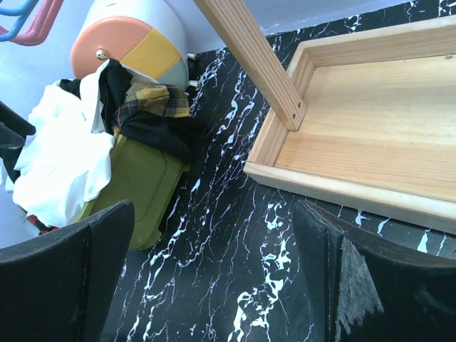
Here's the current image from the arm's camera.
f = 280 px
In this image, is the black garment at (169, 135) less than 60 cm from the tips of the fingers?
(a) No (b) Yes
b
